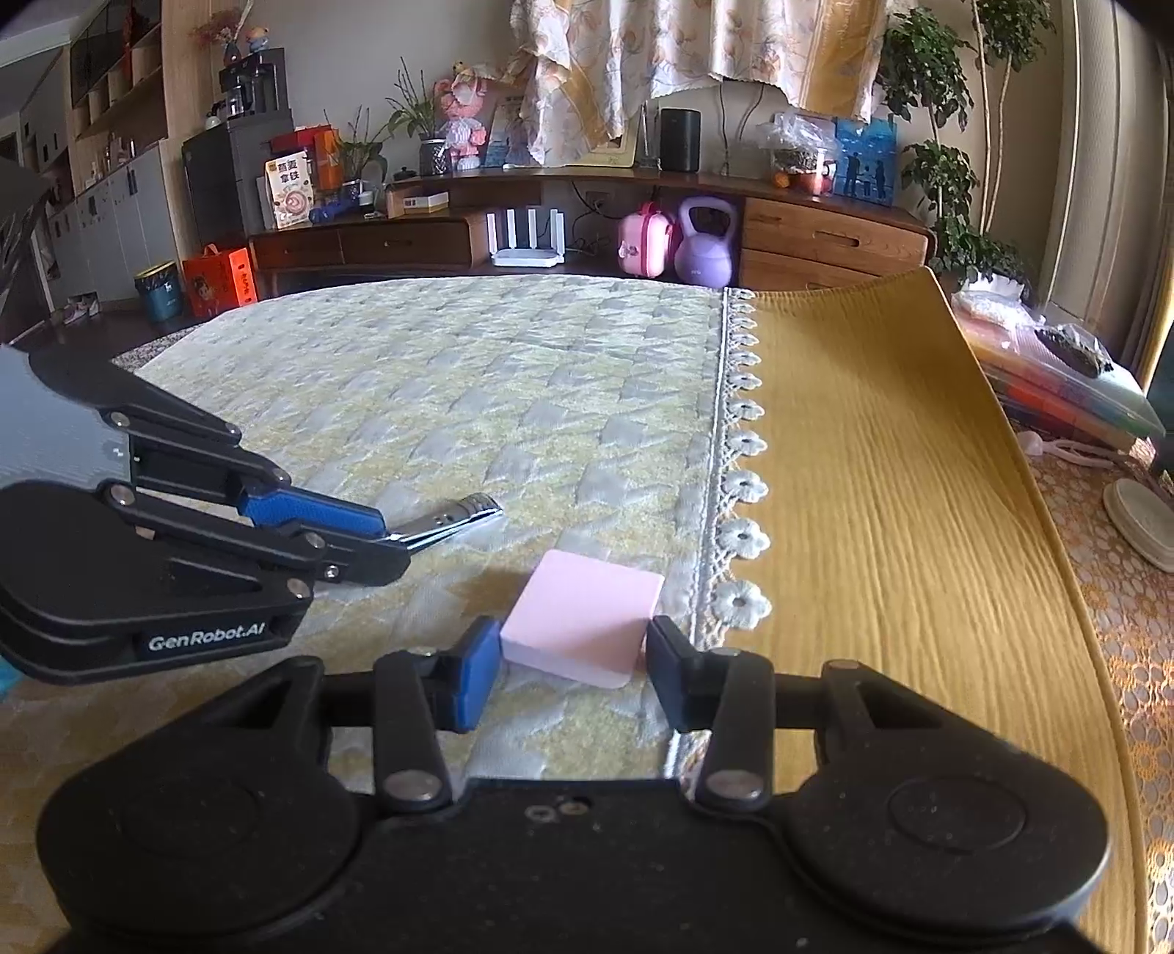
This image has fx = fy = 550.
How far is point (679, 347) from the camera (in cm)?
34.8
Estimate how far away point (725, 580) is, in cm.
19.2
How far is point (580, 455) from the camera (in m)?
0.25
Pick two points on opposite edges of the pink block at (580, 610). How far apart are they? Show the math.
Real size ≈ 3.6 cm
Edge pixels: (561, 676), (596, 559)
Size in the image = sqrt((596 - 561)^2 + (676 - 559)^2) = 122 px
